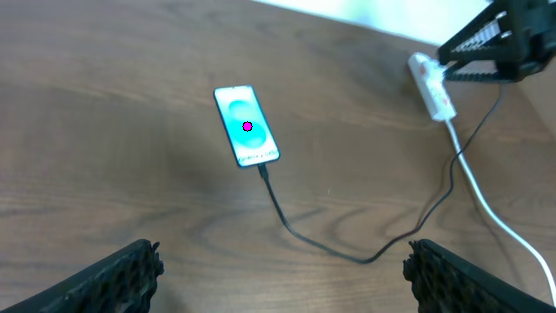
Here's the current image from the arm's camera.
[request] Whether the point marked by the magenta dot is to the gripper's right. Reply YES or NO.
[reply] NO
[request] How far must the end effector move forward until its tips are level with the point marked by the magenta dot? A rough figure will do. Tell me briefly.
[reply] That'd be 15 inches.
